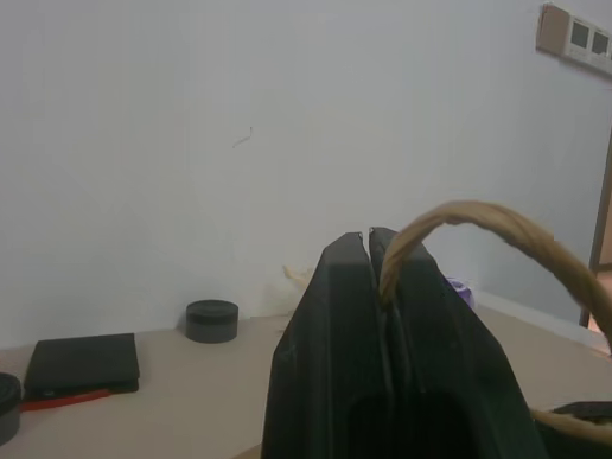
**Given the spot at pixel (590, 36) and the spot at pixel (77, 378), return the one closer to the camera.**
spot at pixel (77, 378)

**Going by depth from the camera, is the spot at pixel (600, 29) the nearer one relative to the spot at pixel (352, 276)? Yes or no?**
No

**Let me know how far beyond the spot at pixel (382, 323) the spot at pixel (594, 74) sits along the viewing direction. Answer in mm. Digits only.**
946

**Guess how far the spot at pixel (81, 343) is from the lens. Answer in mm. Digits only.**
536

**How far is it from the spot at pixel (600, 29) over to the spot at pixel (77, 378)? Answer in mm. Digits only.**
1160

